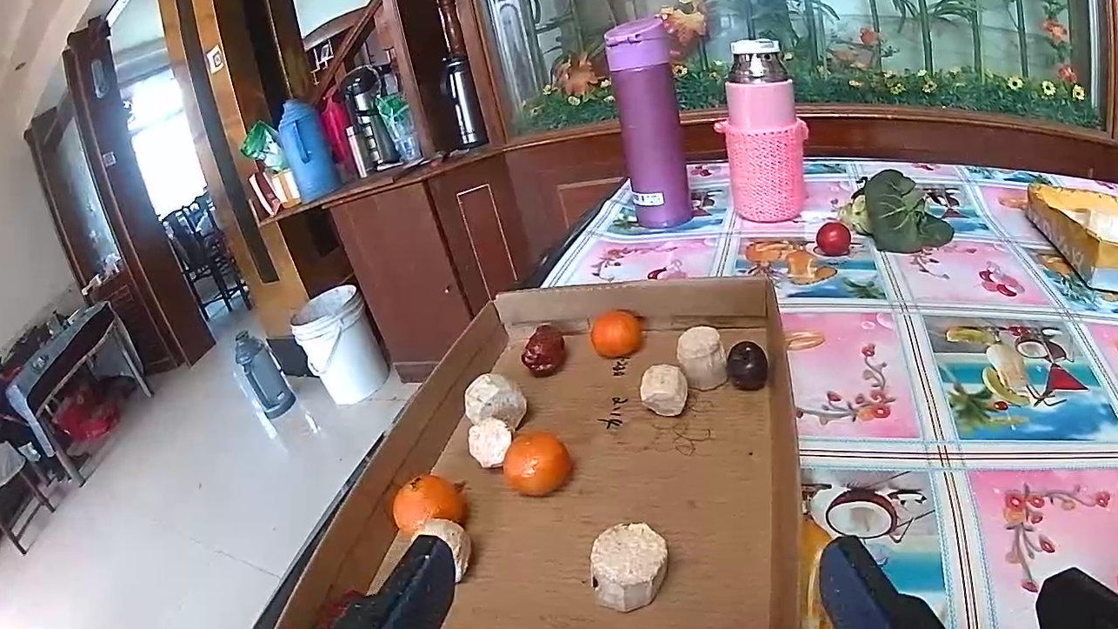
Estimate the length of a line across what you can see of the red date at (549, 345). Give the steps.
Real span ≈ 3.6 cm
Opposite edges: (531, 374), (560, 330)
Span in the image = √((560 − 531)² + (374 − 330)²) = 53 px
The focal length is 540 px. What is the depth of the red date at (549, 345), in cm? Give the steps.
Distance from the camera = focal length × real span / span in the image = 540 × 3.6 / 53 = 36.7 cm
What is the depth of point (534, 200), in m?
1.486
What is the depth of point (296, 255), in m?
1.722
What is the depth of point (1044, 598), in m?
0.096
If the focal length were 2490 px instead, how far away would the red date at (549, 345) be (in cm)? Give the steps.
Distance from the camera = focal length × real span / span in the image = 2490 × 3.6 / 53 = 169.1 cm
